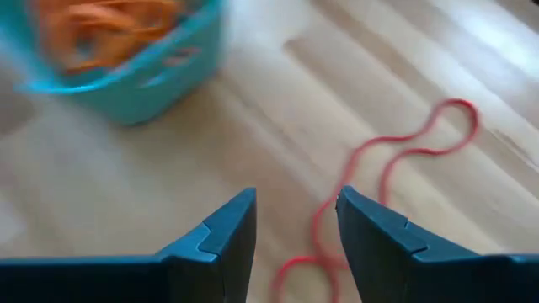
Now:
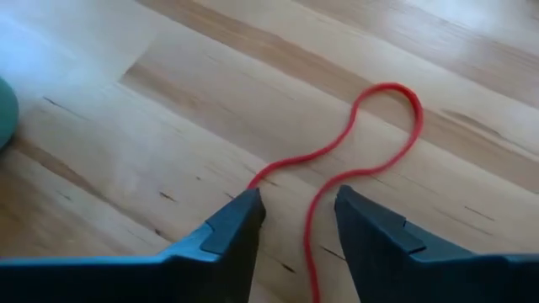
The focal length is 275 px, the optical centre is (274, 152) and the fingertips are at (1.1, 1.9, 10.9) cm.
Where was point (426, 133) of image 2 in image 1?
[477, 140]
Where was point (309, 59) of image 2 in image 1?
[412, 69]
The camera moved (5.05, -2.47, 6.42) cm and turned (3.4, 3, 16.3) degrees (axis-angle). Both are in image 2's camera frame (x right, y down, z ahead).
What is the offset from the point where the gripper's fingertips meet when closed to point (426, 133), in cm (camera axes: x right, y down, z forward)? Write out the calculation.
Match in image 1: (477, 140)
Lens distortion: small
With the camera's turn undone = (477, 140) rotated by (-3.4, -3, -16.3) degrees = (446, 104)
Shift in y = 104 - 133 = -29 px
Pixels from centre = 104 - 152 = -48 px
Depth = (focal length * move down - pixels from centre * move ahead) / shift = (275 * (-2.47) - (-48) * 6.42) / (-29) = (-679.25 - (-308.16)) / (-29) = -371.09 / (-29) = 12.8 cm
Right of the camera = (x - centre x) * depth / focal length = (426 - 274) * 12.8 / 275 = 7.1 cm
Down from the camera = (y - centre y) * depth / focal length = (133 - 152) * 12.8 / 275 = -0.9 cm
From the fingertips = (right, down, depth) - fingertips = (7.1, -0.9, 12.8) - (1.1, 1.9, 10.9) = (6.0, -2.8, 1.9) cm
Between the fingers? no
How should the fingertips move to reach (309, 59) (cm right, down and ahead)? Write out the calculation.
Match in image 1: (412, 69)
Lens distortion: small
With the camera's turn undone = (412, 69) rotated by (-3.4, -3, -16.3) degrees = (367, 56)
Shift in x = 367 - 309 = 58 px
Pixels from centre = 367 - 274 = 93 px
Depth = (focal length * move right - pixels from centre * move ahead) / shift = (275 * 5.05 - 93 * 6.42) / 58 = (1388.75 - 597.06) / 58 = 791.69 / 58 = 13.6 cm
Right of the camera = (x - centre x) * depth / focal length = (309 - 274) * 13.6 / 275 = 1.7 cm
Down from the camera = (y - centre y) * depth / focal length = (59 - 152) * 13.6 / 275 = -4.6 cm
From the fingertips = (right, down, depth) - fingertips = (1.7, -4.6, 13.6) - (1.1, 1.9, 10.9) = (0.6, -6.5, 2.7) cm
Between the fingers? no
